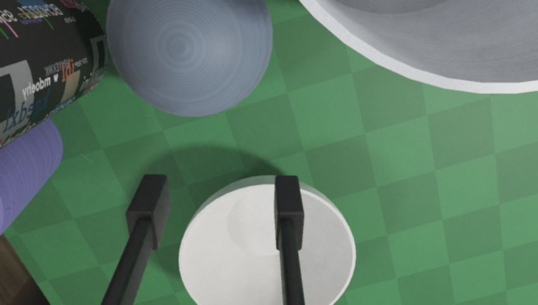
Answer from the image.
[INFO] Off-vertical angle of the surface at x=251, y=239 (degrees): 90
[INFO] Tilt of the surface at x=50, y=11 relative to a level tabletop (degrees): 90
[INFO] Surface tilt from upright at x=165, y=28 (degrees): 80
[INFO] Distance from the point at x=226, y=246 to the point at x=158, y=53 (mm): 136
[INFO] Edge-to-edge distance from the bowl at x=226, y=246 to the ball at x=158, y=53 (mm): 37
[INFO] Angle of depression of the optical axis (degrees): 67
